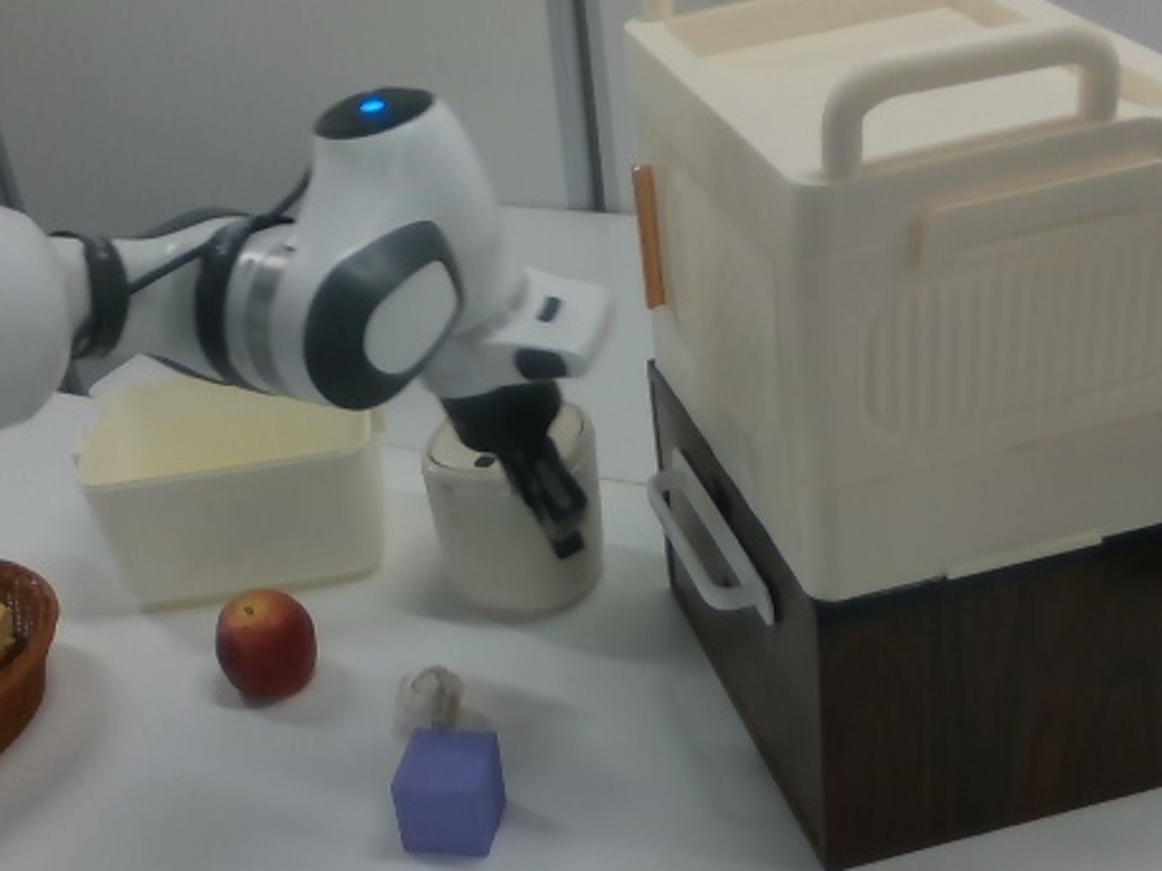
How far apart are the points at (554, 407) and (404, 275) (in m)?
0.186
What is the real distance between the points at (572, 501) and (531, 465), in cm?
3.4
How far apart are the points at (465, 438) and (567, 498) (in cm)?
7.5
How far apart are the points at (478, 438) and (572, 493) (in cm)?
7.0
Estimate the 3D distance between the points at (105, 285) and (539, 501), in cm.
32.8
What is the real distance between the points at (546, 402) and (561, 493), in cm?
6.0
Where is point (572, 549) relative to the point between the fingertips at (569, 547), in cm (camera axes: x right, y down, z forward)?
0.1, 0.2, -1.8
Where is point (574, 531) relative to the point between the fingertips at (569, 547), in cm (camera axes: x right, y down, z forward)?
0.3, -1.0, -2.7
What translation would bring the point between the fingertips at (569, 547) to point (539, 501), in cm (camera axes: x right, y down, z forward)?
-2.1, -3.0, -5.8
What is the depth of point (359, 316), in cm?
79.9
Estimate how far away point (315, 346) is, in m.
0.801
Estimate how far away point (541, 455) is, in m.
0.976
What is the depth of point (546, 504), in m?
0.990
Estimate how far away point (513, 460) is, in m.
0.998
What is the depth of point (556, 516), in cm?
97.8
